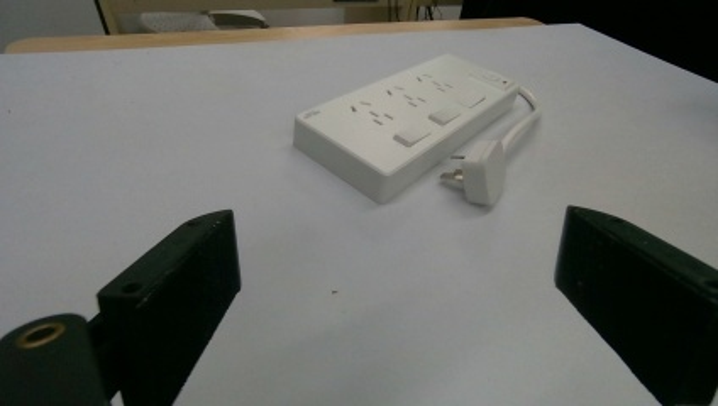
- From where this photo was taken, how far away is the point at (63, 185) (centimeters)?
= 21.9
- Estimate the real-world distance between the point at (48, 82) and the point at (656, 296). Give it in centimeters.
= 40.5
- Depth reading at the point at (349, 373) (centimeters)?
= 15.9
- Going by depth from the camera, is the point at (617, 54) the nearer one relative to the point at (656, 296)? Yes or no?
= No
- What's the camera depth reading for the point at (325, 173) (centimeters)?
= 25.6
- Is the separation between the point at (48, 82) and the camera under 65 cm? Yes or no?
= Yes
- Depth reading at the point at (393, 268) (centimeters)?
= 20.4
